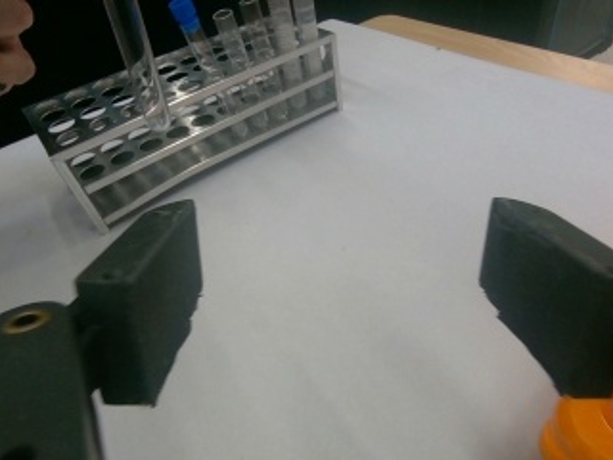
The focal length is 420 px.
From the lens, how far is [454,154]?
0.327m

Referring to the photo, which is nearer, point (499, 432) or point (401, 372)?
point (499, 432)

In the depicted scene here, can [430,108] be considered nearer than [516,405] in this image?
No

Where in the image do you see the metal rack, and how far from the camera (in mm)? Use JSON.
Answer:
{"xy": [196, 125], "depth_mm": 340}

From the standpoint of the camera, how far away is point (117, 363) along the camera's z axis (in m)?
0.071

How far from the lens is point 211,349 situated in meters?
0.232

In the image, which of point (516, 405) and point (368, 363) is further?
point (368, 363)

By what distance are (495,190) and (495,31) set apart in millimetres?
1382

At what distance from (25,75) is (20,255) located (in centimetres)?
14.2

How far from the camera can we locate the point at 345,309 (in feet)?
0.780

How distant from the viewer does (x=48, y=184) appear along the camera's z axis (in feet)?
1.260

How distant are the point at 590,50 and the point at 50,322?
2.119m

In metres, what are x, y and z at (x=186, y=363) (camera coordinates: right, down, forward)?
(-0.065, 0.073, 0.228)

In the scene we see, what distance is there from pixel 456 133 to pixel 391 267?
15.8 centimetres

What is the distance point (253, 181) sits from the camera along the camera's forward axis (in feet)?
1.121

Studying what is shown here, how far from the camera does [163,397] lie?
8.49 inches

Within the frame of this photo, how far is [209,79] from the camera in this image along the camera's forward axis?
1.063 feet

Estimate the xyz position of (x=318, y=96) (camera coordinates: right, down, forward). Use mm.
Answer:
(12, -125, 392)
